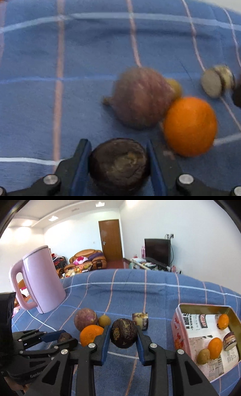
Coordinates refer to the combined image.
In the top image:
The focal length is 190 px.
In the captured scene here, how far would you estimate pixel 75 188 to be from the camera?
75mm

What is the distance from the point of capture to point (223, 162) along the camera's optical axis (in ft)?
0.462

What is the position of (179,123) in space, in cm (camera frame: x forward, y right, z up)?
(12.2, 4.0, -1.7)

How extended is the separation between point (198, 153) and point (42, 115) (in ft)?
0.433

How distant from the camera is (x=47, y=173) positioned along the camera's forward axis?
118mm

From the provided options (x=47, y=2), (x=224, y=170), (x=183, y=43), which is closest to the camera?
(x=224, y=170)

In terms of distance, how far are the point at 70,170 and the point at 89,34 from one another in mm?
178

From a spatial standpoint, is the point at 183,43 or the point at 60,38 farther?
the point at 183,43

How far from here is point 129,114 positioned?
0.135 m

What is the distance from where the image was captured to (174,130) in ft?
0.405

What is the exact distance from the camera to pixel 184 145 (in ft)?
0.404

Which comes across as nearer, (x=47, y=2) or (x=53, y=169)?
(x=53, y=169)

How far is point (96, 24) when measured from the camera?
22.0cm

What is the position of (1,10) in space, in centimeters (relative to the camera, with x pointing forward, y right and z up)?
(20.4, -16.8, 12.4)

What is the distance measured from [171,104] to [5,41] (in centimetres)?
22.1

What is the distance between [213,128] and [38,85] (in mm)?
166

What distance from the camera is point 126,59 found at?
0.711 feet

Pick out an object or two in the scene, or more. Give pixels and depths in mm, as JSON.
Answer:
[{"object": "small dark brown fruit", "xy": [118, 169], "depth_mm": 100}, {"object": "blue checked cloth", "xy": [93, 47], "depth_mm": 217}]
